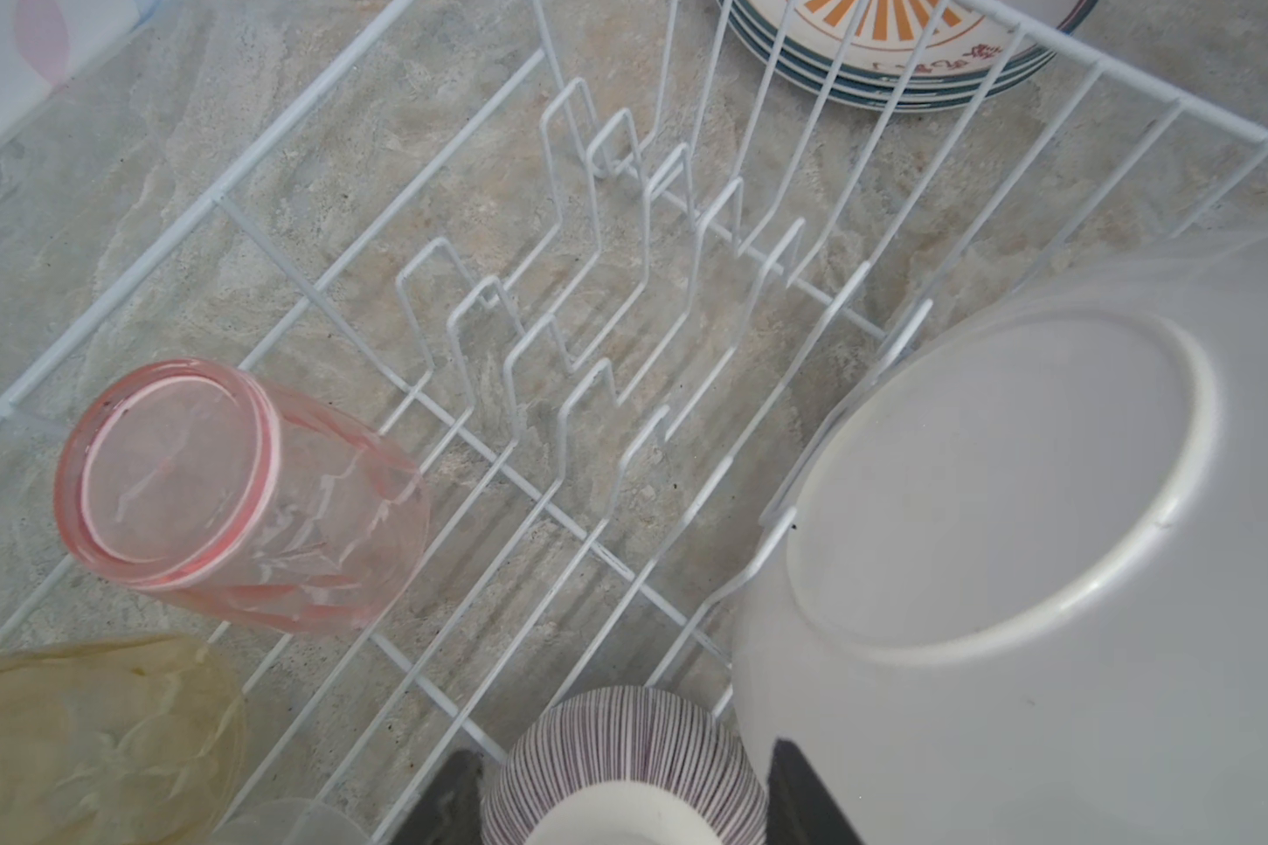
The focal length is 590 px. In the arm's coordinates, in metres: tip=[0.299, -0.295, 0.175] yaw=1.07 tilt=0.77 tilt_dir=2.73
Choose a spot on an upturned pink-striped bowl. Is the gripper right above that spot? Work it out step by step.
Upturned pink-striped bowl: pixel (629, 813)
Going straight down, the gripper lands at: (633, 709)
Error right in the picture: about -0.001 m
Error up in the picture: about -0.025 m
Picture right, in the arm's axes = (cos(yaw), sin(yaw)) = (cos(1.07), sin(1.07)) = (0.480, 0.877)
Picture up, in the arm's axes = (-sin(yaw), cos(yaw)) = (-0.877, 0.480)
Move = error right * picture right + error up * picture up = -0.001 * (0.480, 0.877) + (-0.025) * (-0.877, 0.480) = (0.021, -0.013) m
Goal = tip + move = (0.299, -0.295) + (0.021, -0.013) = (0.320, -0.308) m
Length of the move = sqrt(0.021^2 + (-0.013)^2) = 0.025 m
Lined up (within 0.02 m)? 0.025 >= 0.02, so no
